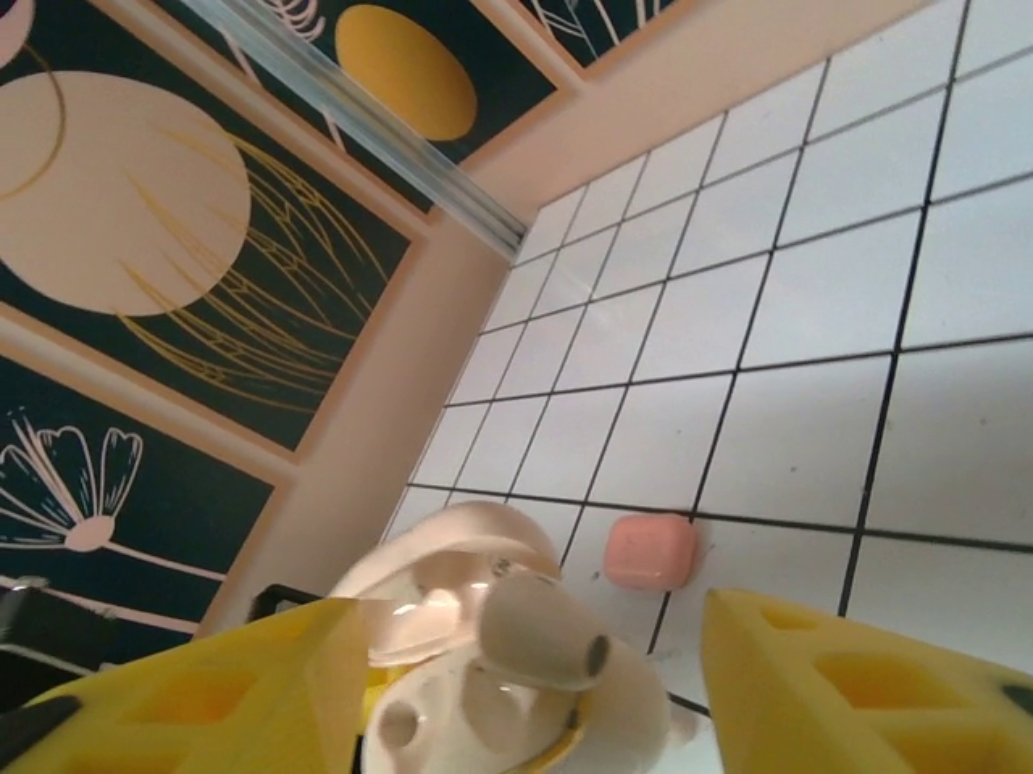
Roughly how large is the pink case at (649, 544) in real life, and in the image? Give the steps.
Real size: about 4.3 cm
Edges: (649, 515), (649, 589)
Apparent size = 589 - 515 = 74 px
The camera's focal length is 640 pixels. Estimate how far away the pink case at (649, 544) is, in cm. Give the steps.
Distance from the camera = focal length * real size / apparent size = 640 * 4.3 / 74 = 37.2 cm
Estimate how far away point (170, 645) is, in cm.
64.0
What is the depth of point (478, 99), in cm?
71.4
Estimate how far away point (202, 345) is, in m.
0.683
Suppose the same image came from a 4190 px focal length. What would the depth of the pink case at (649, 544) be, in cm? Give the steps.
Distance from the camera = focal length * real size / apparent size = 4190 * 4.3 / 74 = 243.5 cm
